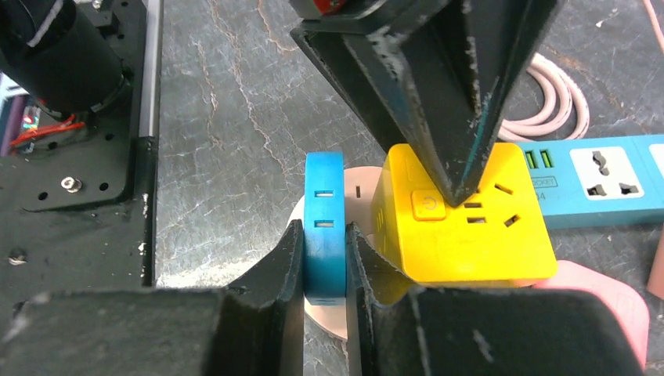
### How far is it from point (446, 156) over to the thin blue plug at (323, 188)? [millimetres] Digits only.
49

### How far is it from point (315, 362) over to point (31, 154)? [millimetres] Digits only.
245

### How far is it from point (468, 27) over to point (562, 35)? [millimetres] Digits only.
274

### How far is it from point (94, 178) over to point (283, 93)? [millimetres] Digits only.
148

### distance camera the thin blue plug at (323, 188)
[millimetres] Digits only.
137

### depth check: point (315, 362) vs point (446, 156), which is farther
point (315, 362)

